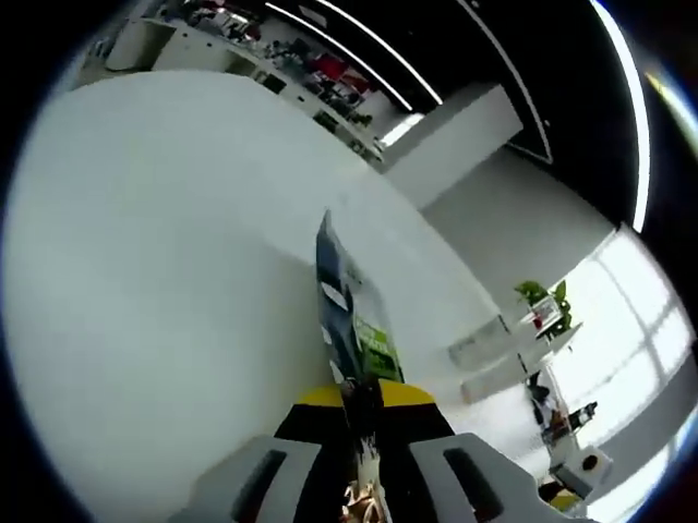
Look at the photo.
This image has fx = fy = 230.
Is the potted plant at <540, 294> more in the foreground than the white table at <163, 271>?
no
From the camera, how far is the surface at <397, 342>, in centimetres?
about 20.3 centimetres
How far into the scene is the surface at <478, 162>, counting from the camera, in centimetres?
about 227.8 centimetres
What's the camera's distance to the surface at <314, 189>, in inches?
about 11.0 inches
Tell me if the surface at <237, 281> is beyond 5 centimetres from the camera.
yes
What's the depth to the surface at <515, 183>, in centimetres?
about 247.3 centimetres
